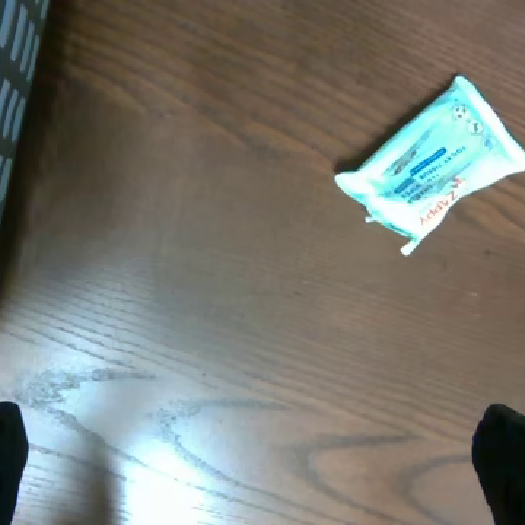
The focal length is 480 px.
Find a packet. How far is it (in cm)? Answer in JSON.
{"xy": [452, 152], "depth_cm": 33.8}
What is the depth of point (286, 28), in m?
0.339
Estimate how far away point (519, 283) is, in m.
0.394
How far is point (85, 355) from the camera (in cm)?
34.4
